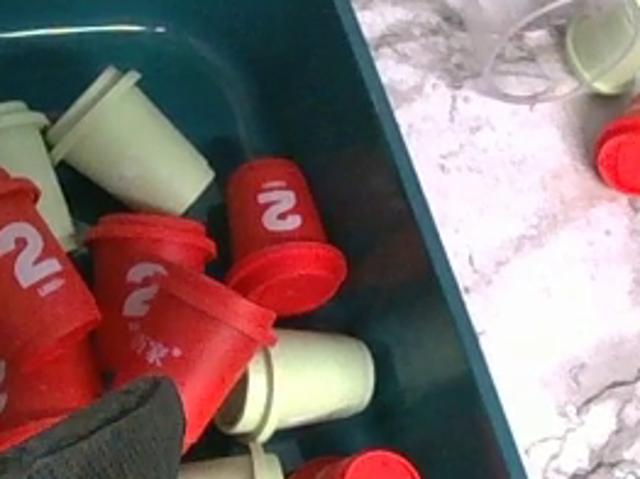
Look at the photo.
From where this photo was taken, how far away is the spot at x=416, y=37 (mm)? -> about 376 millimetres
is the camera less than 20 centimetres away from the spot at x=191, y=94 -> no
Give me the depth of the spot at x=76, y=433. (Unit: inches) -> about 4.8 inches
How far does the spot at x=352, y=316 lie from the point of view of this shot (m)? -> about 0.303 metres
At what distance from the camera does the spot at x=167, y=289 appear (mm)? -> about 249 millimetres
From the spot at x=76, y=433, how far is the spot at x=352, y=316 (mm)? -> about 186 millimetres
